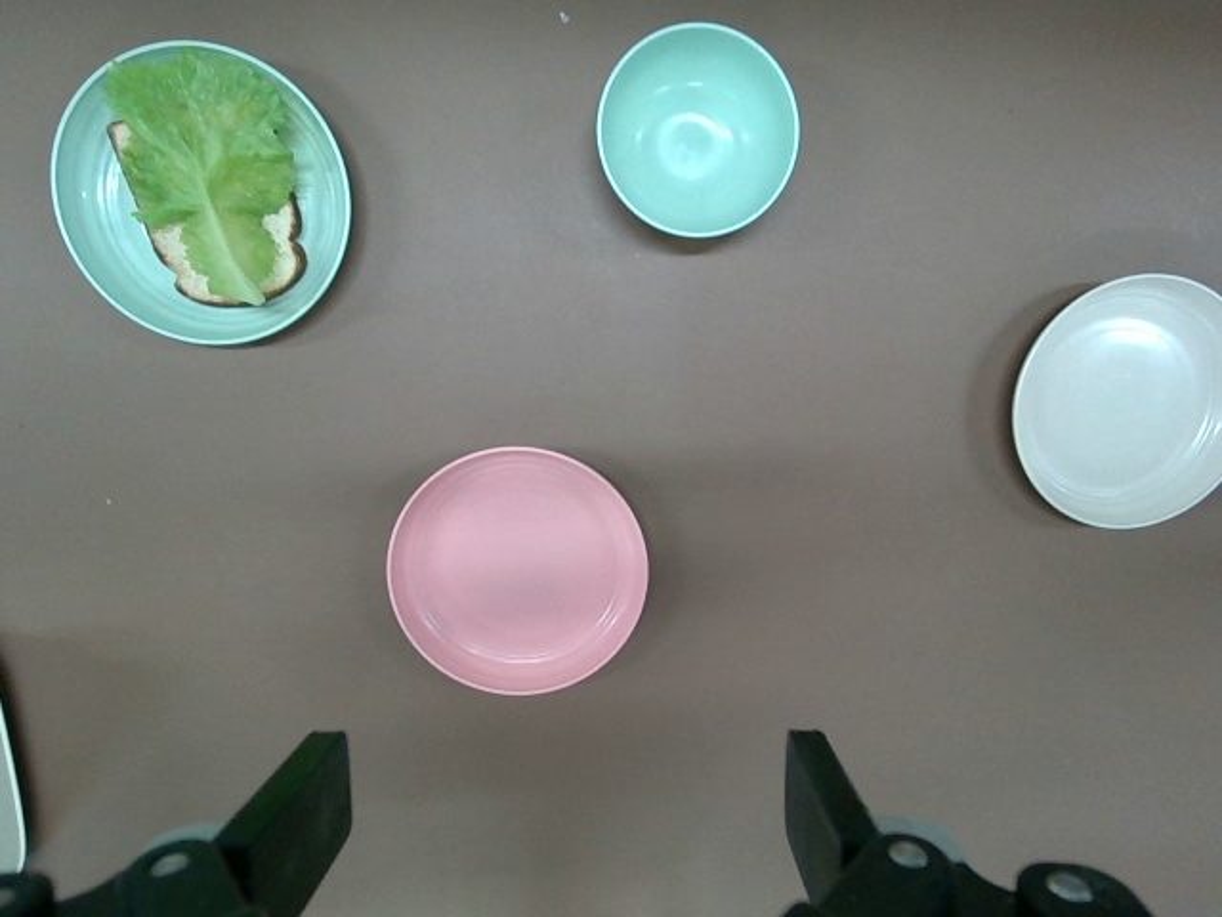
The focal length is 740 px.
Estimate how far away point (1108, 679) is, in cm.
62.9
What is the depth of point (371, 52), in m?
0.516
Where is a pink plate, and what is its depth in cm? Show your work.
Position in the image: (516, 562)
Edges: (388, 571), (646, 571)
Size in pixels = 646 - 388 = 258 px
Actual size ≈ 19.7 cm
Depth = focal length * actual size / size in pixels = 740 * 19.7 / 258 = 56.5 cm
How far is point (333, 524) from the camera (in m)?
0.577
